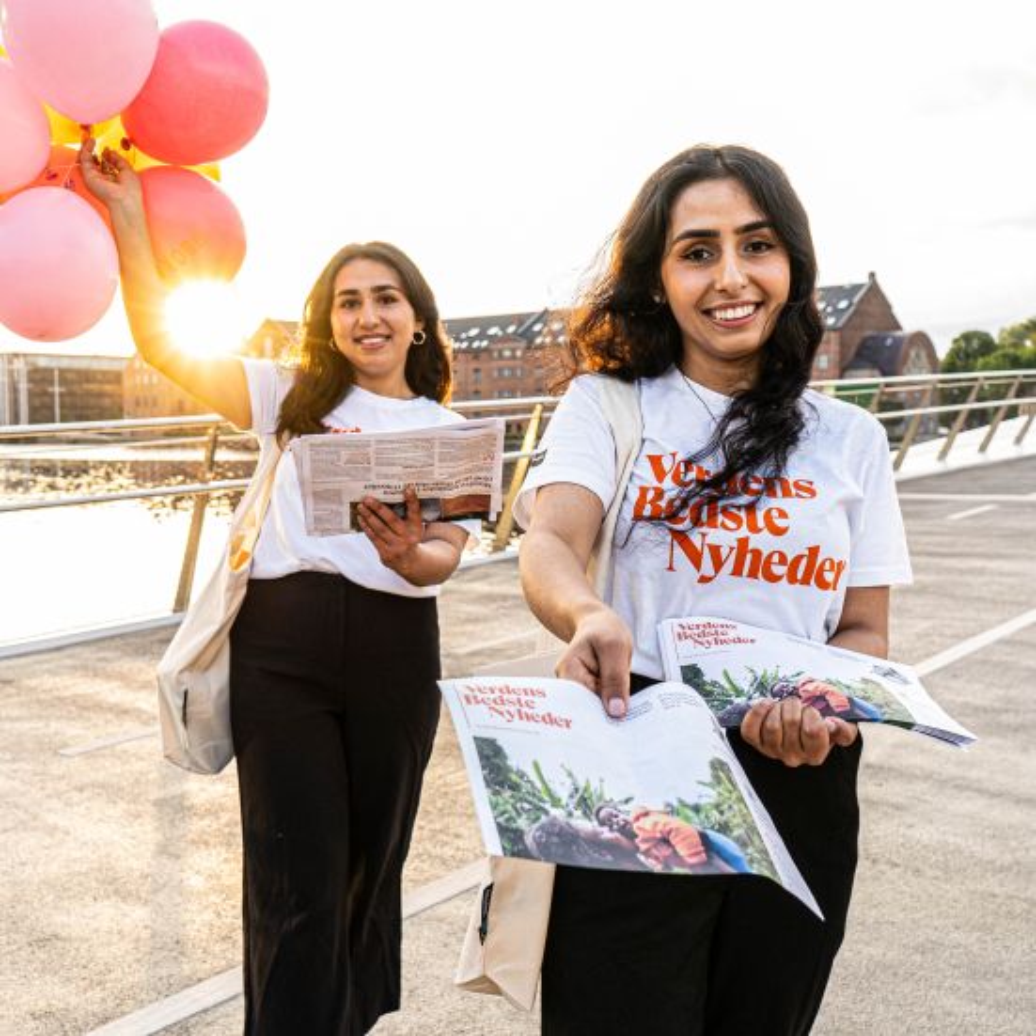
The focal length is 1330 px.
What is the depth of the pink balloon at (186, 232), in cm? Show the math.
Edge pixels: (176, 166), (176, 283)
Physical size ~ 24.1 cm
Apparent size = 283 - 166 = 117 px
Depth = focal length * physical size / apparent size = 1330 * 24.1 / 117 = 274.0 cm
